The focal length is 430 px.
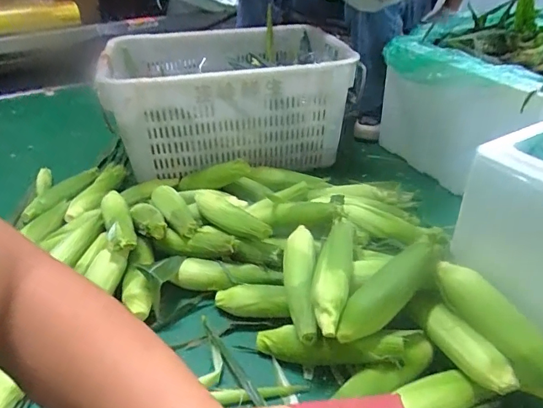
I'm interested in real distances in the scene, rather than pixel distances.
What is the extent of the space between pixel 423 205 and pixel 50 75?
4.739 feet

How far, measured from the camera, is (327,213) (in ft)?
2.498

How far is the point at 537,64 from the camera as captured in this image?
98.6 cm

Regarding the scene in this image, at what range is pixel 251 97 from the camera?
102.1 centimetres

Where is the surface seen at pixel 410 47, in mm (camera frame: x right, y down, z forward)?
(328, -371, 1011)

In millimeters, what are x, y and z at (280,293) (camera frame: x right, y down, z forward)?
(15, 149, 715)

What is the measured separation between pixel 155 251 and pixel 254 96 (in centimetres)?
43.8

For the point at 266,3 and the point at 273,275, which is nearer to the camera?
the point at 273,275

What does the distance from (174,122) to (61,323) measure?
745 millimetres

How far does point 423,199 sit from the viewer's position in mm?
1029

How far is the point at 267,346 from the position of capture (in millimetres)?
671

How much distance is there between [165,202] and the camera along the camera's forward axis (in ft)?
2.947

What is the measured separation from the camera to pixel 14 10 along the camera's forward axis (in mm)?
1636

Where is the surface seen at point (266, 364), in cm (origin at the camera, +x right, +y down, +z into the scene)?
(-0.8, 25.1, 67.0)

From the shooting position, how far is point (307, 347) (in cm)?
62.8

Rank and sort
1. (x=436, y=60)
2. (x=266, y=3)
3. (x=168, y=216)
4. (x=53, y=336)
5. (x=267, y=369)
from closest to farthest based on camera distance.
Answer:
(x=53, y=336) → (x=267, y=369) → (x=168, y=216) → (x=436, y=60) → (x=266, y=3)

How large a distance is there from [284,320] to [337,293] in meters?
0.132

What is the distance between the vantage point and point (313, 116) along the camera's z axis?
1.070 m

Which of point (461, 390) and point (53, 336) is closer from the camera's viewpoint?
point (53, 336)

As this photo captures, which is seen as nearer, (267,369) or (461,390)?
(461,390)

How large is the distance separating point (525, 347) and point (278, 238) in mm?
416

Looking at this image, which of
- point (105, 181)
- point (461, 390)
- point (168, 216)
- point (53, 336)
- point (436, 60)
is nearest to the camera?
point (53, 336)

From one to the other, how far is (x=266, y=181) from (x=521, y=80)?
1.864 feet
